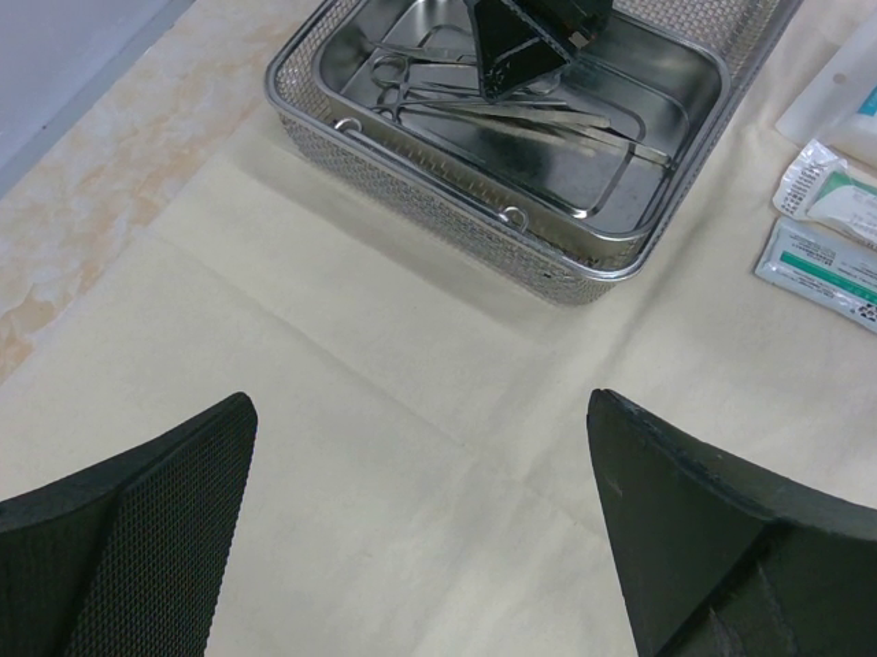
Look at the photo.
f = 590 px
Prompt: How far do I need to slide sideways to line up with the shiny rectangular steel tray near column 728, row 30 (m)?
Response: Right 0.230 m

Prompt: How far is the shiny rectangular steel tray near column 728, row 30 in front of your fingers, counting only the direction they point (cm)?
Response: 37.5 cm

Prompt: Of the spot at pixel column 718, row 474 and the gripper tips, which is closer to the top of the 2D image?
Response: The gripper tips

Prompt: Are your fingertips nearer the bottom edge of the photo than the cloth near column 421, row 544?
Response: No

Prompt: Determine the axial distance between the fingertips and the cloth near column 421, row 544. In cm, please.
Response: 4.2 cm

